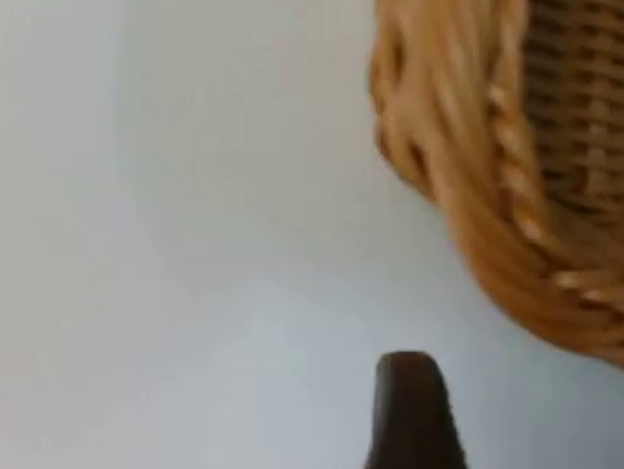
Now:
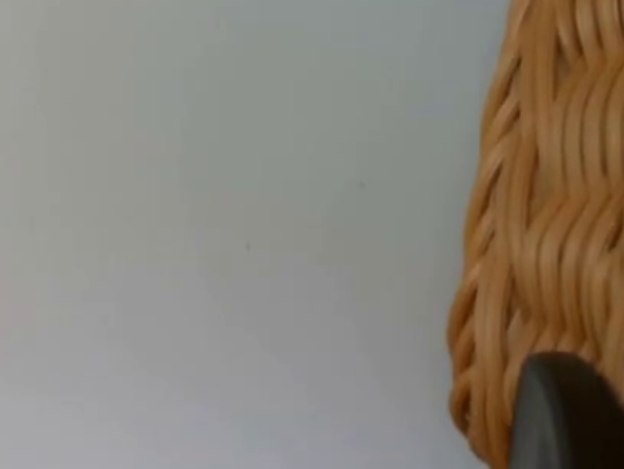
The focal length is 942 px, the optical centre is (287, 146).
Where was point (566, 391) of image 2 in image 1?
on the gripper
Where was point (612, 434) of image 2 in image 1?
on the gripper
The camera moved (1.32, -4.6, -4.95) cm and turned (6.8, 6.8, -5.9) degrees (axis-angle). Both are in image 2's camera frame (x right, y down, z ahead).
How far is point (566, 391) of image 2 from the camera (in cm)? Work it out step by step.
Same point in image 1: it moves with the camera, so can't triangulate
Depth by eye ≈ 10.4 cm
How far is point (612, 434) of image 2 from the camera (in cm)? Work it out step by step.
Same point in image 1: it moves with the camera, so can't triangulate
Depth by eye ≈ 9.5 cm
